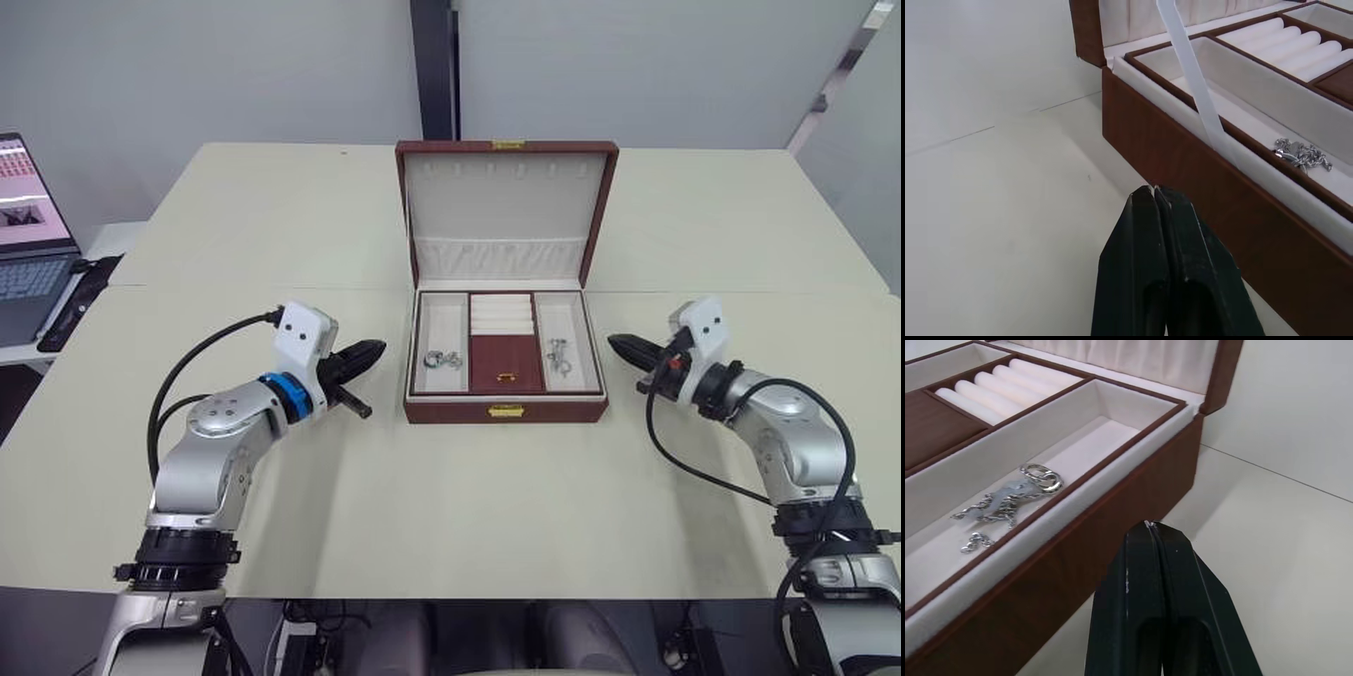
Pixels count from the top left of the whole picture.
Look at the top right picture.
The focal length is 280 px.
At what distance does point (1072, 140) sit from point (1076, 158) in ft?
0.06

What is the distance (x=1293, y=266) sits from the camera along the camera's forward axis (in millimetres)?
104

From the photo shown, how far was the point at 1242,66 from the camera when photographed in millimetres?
166

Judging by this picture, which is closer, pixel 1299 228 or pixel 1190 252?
pixel 1190 252

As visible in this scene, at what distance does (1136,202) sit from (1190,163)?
0.06 meters

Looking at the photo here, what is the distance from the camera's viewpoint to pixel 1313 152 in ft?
0.46

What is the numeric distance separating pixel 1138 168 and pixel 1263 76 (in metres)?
0.09

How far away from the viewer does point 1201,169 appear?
125 millimetres

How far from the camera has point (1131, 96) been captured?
0.15 m

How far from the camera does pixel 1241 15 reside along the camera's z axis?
23.5cm

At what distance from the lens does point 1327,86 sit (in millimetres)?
147

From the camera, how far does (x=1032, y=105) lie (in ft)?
0.74

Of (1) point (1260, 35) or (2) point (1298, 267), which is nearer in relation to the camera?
(2) point (1298, 267)

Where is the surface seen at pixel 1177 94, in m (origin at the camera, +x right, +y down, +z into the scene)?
(0.023, -0.034, 0.132)

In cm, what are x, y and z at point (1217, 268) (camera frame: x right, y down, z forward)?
(1.9, 2.2, 6.0)

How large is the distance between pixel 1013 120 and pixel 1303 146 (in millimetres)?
193

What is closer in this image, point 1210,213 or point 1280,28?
point 1210,213
